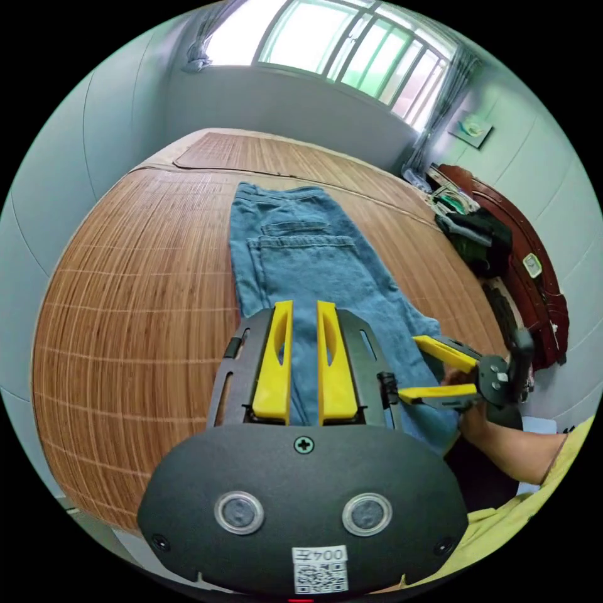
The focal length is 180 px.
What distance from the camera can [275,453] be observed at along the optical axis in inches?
1.68

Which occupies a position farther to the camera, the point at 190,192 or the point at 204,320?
the point at 190,192

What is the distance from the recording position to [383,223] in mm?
452

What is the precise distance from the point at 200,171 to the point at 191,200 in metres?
0.165

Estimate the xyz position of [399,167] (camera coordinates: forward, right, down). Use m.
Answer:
(1.412, 1.049, -1.529)

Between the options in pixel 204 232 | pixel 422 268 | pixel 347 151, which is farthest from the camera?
pixel 347 151

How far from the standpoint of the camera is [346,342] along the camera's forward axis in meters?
0.090

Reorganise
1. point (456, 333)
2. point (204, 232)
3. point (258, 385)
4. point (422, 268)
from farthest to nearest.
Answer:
point (422, 268)
point (456, 333)
point (204, 232)
point (258, 385)

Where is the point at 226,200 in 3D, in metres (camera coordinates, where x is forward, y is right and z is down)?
(0.299, -0.155, -0.213)

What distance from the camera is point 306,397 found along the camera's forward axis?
6.58 inches

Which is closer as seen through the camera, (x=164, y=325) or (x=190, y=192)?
(x=164, y=325)

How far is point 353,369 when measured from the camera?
7.6 cm

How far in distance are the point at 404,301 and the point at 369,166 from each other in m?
1.159

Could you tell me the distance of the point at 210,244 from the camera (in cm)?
23.8

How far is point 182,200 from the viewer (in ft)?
0.874

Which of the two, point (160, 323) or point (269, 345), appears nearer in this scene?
point (269, 345)

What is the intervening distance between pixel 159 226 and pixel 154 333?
0.635 feet

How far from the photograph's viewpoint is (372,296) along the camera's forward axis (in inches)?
10.76

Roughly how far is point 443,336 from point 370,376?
0.840ft

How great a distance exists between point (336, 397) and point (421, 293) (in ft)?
1.232

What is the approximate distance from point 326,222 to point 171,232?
0.914ft

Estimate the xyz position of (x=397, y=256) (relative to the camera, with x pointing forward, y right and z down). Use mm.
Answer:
(381, 223, -121)

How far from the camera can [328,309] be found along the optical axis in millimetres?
115
